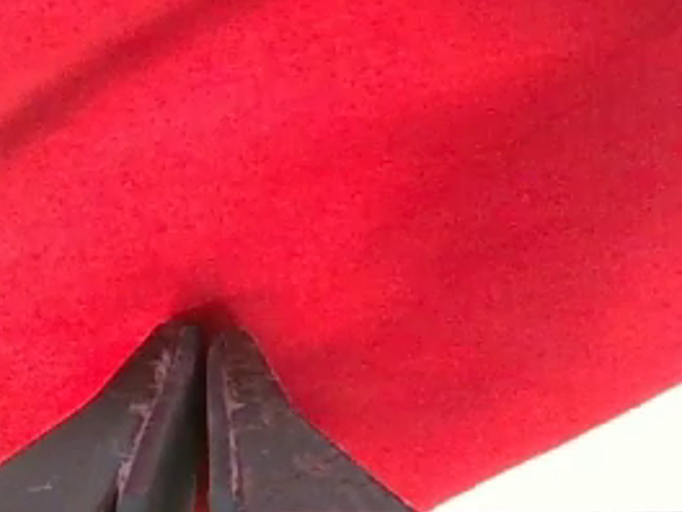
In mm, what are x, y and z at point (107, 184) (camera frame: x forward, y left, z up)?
(126, 30, 9)

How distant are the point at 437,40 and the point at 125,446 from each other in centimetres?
6.2

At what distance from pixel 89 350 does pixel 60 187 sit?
23 millimetres

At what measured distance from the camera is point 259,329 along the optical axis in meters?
0.135

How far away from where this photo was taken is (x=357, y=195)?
13.1 centimetres

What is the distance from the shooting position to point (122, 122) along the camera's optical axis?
12.5 centimetres

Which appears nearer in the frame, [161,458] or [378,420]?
[161,458]

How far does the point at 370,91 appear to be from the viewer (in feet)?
0.415

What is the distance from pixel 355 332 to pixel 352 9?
0.139ft

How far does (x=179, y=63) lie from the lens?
124 mm

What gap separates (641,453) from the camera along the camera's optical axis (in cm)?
16.2

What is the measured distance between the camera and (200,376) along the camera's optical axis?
12.6cm

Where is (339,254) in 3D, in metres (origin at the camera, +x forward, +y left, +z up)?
(0.133, 0.000, 0.000)

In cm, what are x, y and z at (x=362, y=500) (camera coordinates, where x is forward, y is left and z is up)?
(8.5, -0.2, -2.0)

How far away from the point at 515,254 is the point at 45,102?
6.4cm

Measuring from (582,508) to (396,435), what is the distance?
4.4 cm

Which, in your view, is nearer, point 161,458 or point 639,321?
point 161,458

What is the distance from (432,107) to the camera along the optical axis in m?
0.128

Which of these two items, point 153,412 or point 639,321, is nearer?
point 153,412

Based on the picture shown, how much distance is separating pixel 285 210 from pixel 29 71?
37 mm

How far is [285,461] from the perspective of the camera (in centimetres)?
9.3

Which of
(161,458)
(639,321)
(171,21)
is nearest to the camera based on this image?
(161,458)

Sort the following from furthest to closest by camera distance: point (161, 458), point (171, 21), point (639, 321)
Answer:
point (639, 321) > point (171, 21) > point (161, 458)
